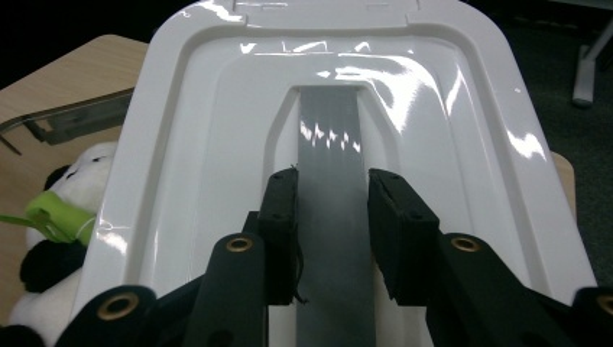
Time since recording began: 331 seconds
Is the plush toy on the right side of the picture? No, the plush toy is on the left side.
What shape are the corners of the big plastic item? Its corners are rounded.
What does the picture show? A black robotic gripper is held over a glossy white plastic lid with a grey strip down its middle, with a black-and-white plush toy on the wooden table to the left.
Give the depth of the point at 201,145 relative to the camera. The camera is 14.9cm from the point at 201,145.
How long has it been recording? 331 seconds
